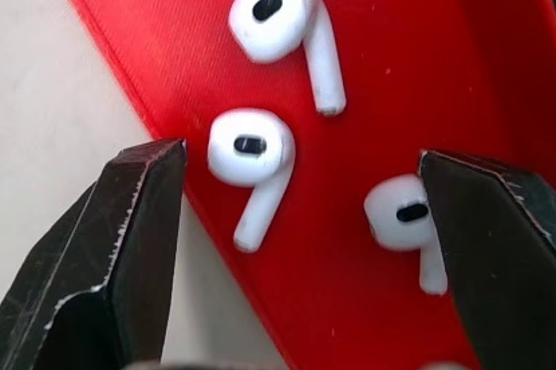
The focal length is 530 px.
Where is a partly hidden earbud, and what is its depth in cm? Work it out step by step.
Position in the image: (251, 142)
Edge pixels: (251, 109), (251, 251)
Size in the image = 251 − 109 = 142 px
True size ≈ 3.0 cm
Depth = focal length × true size / size in the image = 530 × 3.0 / 142 = 11.2 cm
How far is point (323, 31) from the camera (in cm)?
10.6
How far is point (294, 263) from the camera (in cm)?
11.6
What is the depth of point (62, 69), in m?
0.109
